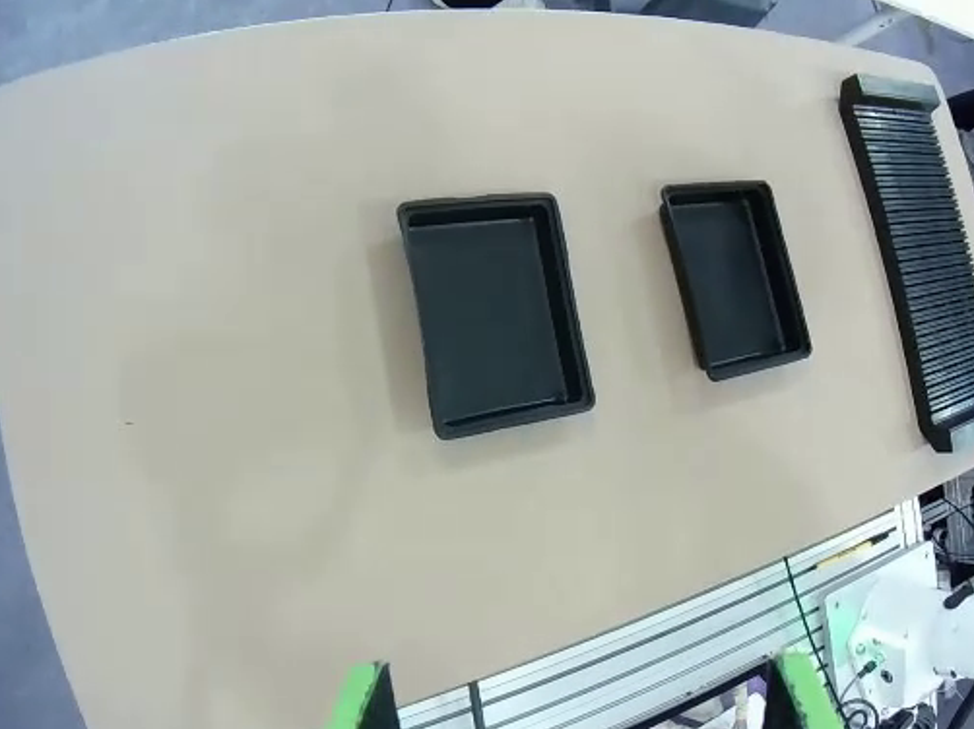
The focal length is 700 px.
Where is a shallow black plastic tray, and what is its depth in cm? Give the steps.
Pixel: (487, 256)
Opposite edges: (420, 322), (573, 294)
Span in pixels = √((573 - 420)² + (322 - 294)²) = 156 px
Physical span ≈ 13.0 cm
Depth = focal length · physical span / span in pixels = 700 · 13.0 / 156 = 58.3 cm
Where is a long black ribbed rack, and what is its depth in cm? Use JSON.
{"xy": [887, 115], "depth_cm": 76.8}
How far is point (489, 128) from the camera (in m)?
0.57
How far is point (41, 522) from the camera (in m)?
0.42
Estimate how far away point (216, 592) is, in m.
0.48
